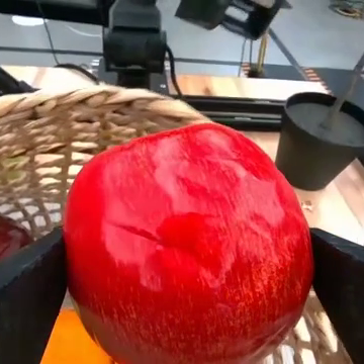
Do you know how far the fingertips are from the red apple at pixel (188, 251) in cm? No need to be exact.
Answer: 3 cm.
